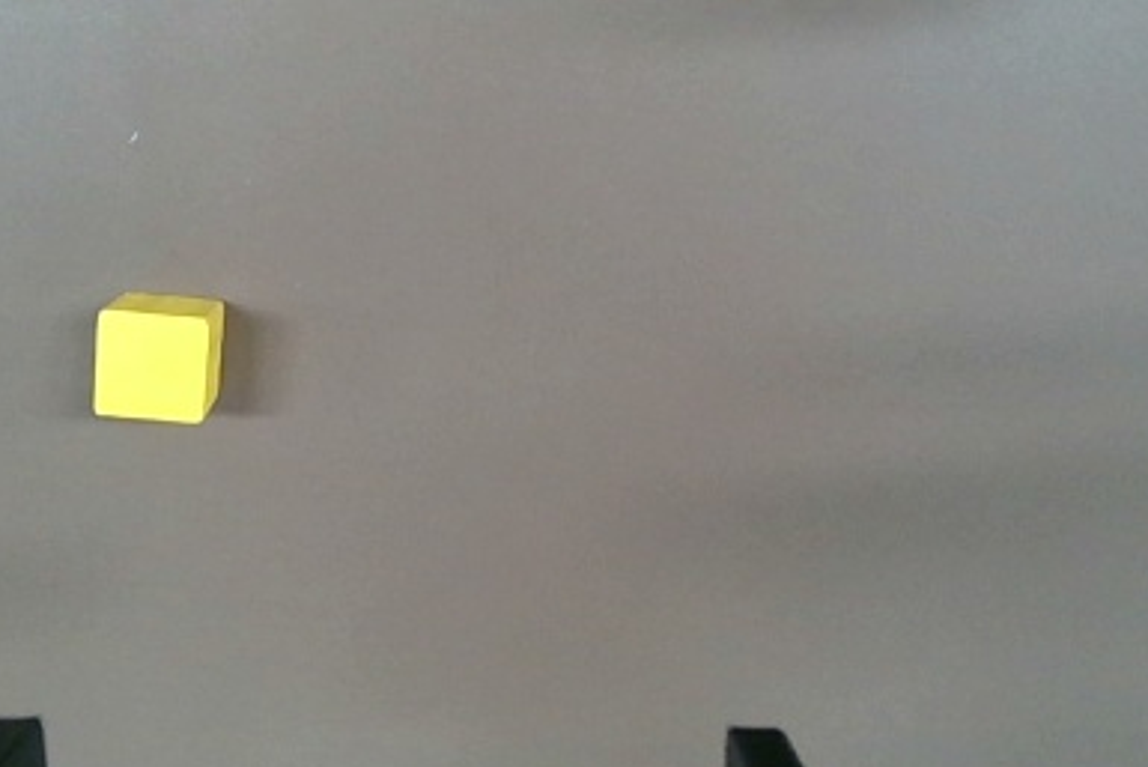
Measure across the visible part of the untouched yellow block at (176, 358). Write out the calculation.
Actual size ≈ 5.5 cm
Endpoints: (98, 353), (220, 361)
Size in the image = √((220 − 98)² + (361 − 353)²) = 122 px
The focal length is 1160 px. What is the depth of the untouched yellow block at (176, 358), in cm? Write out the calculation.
Distance from the camera = focal length × actual size ÷ size in the image = 1160 × 5.5 ÷ 122 = 52.3 cm
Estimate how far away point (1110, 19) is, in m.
0.547
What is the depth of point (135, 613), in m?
0.598
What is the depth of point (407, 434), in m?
0.581
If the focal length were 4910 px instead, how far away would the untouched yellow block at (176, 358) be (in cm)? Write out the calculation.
Distance from the camera = focal length × actual size ÷ size in the image = 4910 × 5.5 ÷ 122 = 221.4 cm
